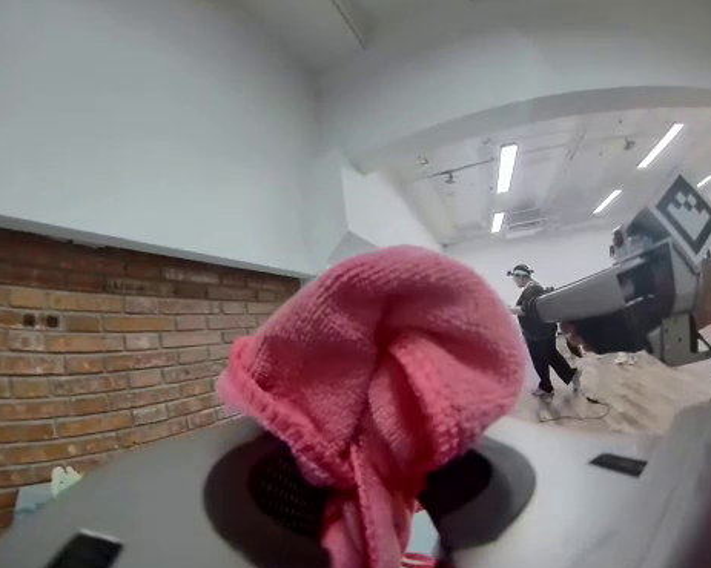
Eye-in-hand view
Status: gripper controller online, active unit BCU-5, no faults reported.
Input: Say the depth of pixel (404, 132). Answer in feet. A rough figure will do.
Output: 4
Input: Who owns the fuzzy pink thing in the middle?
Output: The photo doesn't show who owns it, so I can't tell.
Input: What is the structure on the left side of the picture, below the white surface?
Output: It is a brick wall.
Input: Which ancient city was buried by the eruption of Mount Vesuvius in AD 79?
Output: Pompeii
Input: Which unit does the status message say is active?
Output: The active unit is BCU-5.
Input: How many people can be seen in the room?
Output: There is one person in view.
